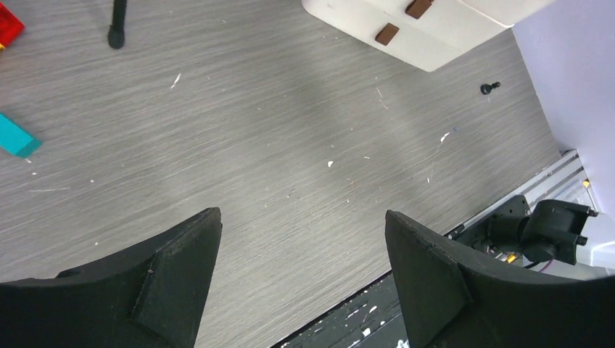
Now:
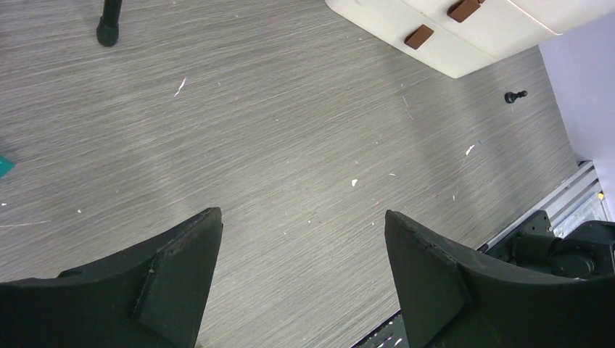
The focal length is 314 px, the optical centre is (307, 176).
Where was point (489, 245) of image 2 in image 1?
[466, 226]
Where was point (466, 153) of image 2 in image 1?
[441, 140]
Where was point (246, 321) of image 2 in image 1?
[231, 280]
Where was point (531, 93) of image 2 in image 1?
[509, 85]
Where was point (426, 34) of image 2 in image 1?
[392, 31]
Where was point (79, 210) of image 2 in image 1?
[92, 180]
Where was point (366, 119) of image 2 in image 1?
[342, 108]
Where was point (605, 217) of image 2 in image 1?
[592, 204]
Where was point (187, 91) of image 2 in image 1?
[181, 84]
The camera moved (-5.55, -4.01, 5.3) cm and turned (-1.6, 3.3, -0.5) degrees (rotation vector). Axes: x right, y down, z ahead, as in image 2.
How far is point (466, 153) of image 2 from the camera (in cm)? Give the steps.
In image 1: (441, 140)
Lens distortion: small
Without the rotation = (441, 140) rotated by (1.6, -3.3, 0.5) degrees = (421, 133)
Shift in x = 421 − 466 = -45 px
Pixels from centre = 421 − 307 = 114 px
Depth = (focal length × move right − pixels from centre × move ahead) ÷ shift = (314 × (-5.55) − 114 × 5.3) ÷ (-45) = (-1742.7 − 604.2) ÷ (-45) = -2346.9 ÷ (-45) = 52.2 cm
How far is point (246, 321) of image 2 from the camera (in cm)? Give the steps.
In image 1: (231, 280)
Lens distortion: small
Without the rotation = (231, 280) rotated by (1.6, -3.3, 0.5) degrees = (211, 271)
Shift in y = 271 − 321 = -50 px
Pixels from centre = 271 − 176 = 95 px
Depth = (focal length × move down − pixels from centre × move ahead) ÷ shift = (314 × (-4.01) − 95 × 5.3) ÷ (-50) = (-1259.14 − 503.5) ÷ (-50) = -1762.64 ÷ (-50) = 35.3 cm
